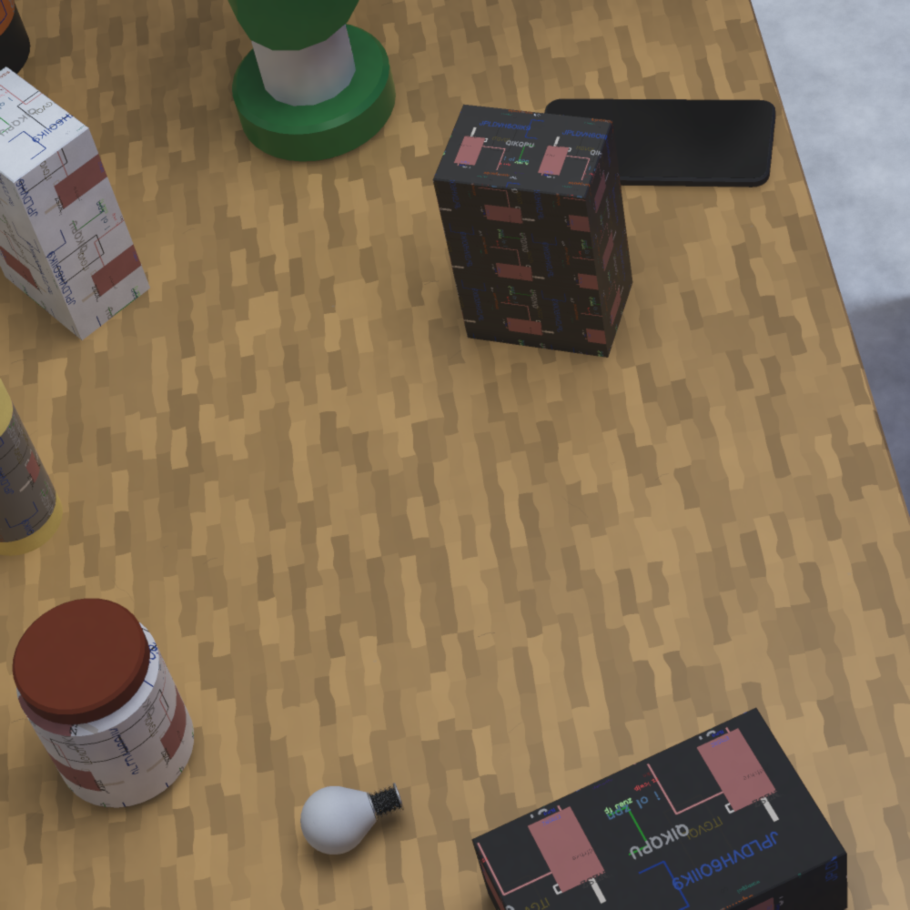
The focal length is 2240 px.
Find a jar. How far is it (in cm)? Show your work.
Pixel: (103, 702)
Opposite edges: (50, 610), (158, 794)
Size in the image = √((158 - 50)² + (794 - 610)²) = 213 px
Real size ≈ 12.6 cm
Depth = focal length × real size / size in the image = 2240 × 12.6 / 213 = 132.5 cm
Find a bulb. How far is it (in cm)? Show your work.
Pixel: (344, 816)
Opposite edges: (302, 831), (400, 797)
Size in the image = √((400 - 302)² + (831 - 797)²) = 104 px
Real size ≈ 5.7 cm
Depth = focal length × real size / size in the image = 2240 × 5.7 / 104 = 122.8 cm
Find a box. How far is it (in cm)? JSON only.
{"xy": [535, 228], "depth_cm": 135.9}
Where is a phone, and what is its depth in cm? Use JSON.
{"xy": [684, 139], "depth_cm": 153.7}
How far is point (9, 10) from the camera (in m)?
1.664
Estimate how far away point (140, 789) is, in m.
1.277
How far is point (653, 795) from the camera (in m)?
1.176
